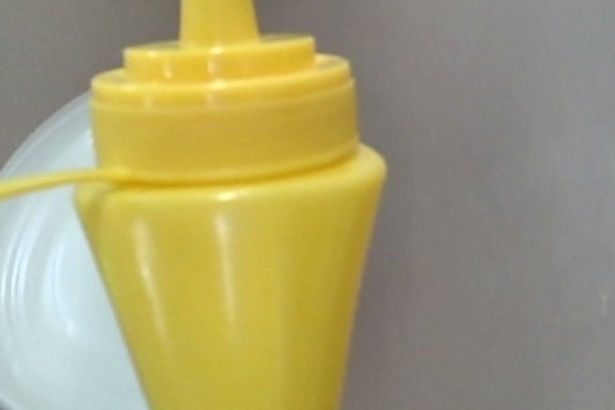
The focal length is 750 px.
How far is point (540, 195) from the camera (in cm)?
33.0
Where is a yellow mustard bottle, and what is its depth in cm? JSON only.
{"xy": [228, 245], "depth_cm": 9.6}
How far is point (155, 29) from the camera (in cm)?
44.2
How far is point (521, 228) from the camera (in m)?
0.326
